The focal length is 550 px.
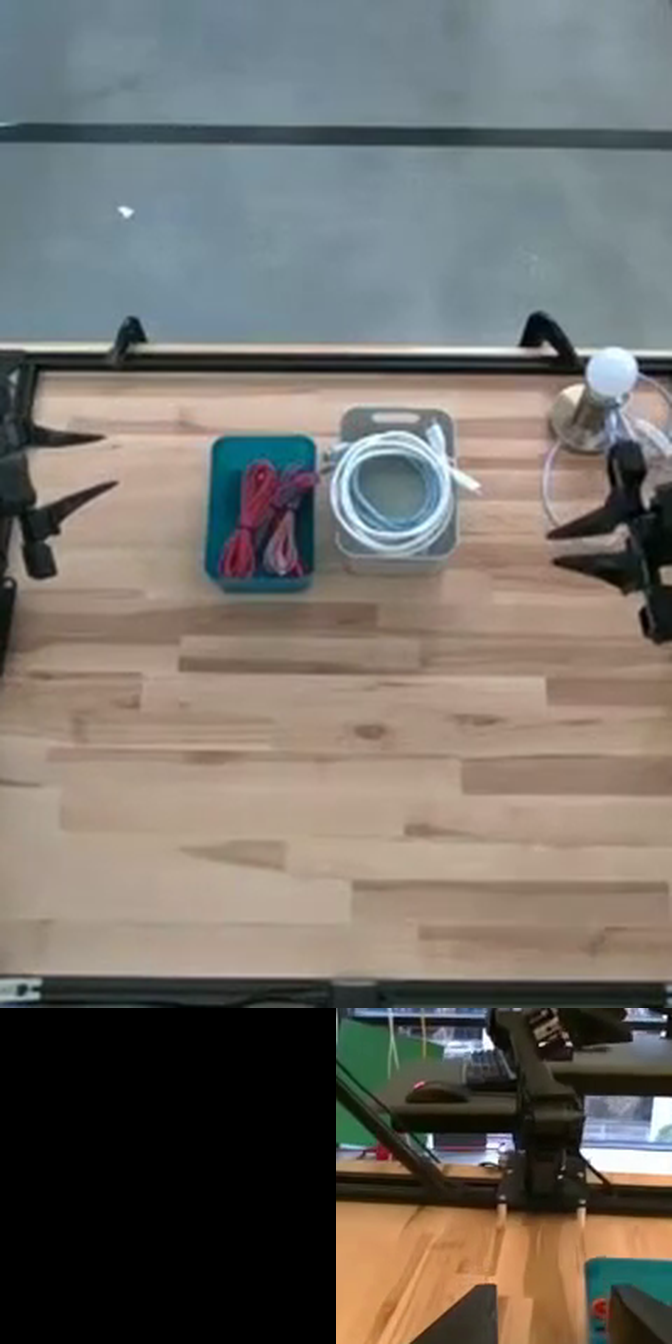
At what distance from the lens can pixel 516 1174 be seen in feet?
2.705

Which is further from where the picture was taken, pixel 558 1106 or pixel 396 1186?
pixel 396 1186

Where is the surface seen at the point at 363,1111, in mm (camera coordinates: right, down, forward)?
(-186, -84, 738)

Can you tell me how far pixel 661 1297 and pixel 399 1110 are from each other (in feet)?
2.342

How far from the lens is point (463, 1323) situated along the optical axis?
0.084 metres

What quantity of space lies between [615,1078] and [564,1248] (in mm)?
509

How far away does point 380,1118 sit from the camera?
0.753 meters

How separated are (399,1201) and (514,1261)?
0.233m

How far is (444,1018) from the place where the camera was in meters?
3.563

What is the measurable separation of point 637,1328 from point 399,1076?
132.0 centimetres

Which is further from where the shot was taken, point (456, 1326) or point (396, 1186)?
point (396, 1186)

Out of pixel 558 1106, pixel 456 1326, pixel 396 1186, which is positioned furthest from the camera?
pixel 396 1186

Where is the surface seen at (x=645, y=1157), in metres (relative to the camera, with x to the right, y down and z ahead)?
(0.874, -0.110, 3.378)

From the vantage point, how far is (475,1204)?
2.503 feet

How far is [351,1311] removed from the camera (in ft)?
1.709

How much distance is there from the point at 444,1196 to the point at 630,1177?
0.995 feet

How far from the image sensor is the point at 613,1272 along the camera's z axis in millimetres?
481

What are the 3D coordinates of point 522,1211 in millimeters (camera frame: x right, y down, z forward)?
(26, 50, 754)

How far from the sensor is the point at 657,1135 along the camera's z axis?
3434 mm

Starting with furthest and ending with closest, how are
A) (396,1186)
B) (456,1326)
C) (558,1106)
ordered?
(396,1186) → (558,1106) → (456,1326)

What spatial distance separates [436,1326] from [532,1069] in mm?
677

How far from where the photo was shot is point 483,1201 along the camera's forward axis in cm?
75.9

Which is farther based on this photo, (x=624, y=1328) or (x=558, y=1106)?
(x=558, y=1106)
